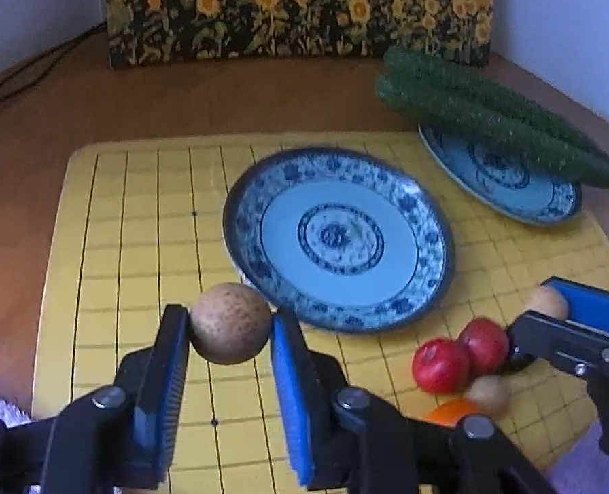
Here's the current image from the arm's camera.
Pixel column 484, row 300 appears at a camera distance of 259 mm.
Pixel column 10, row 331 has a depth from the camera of 187 mm.
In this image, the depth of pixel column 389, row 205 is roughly 290 mm.
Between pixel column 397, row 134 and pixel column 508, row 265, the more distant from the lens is pixel column 397, row 134.
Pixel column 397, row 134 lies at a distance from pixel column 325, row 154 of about 94 mm.
